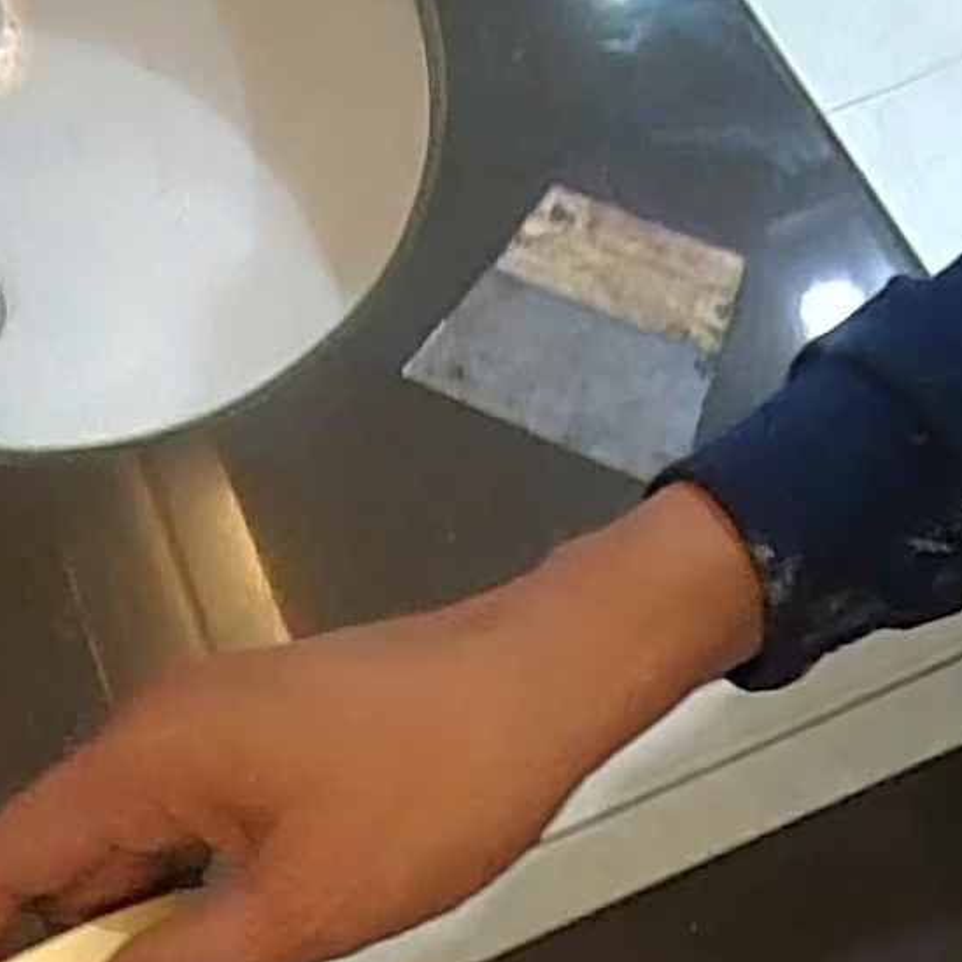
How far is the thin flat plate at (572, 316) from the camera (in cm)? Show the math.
Edge pixels: (433, 328), (696, 441)
Real size ≈ 10.9 cm
Size in the image = √((696 - 433)² + (441 - 328)²) = 286 px
Focal length ≈ 1220 px
Depth = focal length · real size / size in the image = 1220 · 10.9 / 286 = 46.5 cm
